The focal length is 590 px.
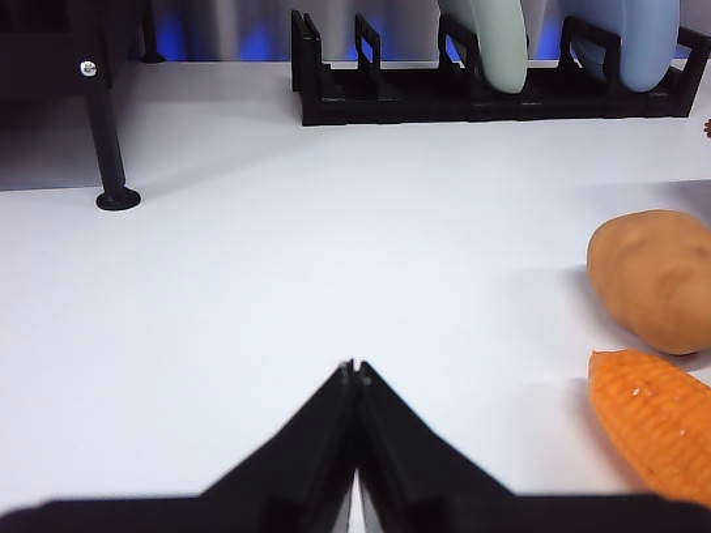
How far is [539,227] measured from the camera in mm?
404

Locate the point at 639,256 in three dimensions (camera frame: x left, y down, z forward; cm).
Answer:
(-13.4, -0.5, 28.0)

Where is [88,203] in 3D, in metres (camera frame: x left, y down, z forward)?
(0.183, -0.044, 0.409)

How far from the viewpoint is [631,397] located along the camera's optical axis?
0.225 m

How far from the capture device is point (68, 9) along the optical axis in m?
0.333

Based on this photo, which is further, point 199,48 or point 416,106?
point 199,48

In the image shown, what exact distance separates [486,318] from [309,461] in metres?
0.246

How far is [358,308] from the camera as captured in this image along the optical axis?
32.4cm

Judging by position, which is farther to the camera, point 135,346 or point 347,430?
point 135,346

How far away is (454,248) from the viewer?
0.378m

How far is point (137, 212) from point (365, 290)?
17.2 cm

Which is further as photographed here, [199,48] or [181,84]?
[199,48]

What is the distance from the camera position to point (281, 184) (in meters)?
0.443

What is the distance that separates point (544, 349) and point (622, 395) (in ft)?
0.236

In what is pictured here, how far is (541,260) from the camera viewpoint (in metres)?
0.369

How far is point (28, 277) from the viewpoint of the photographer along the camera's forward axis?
1.099 feet

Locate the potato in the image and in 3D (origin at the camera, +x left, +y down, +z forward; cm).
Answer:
(672, 281), at (-14.0, 0.7, 26.4)

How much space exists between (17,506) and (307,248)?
8.05 inches
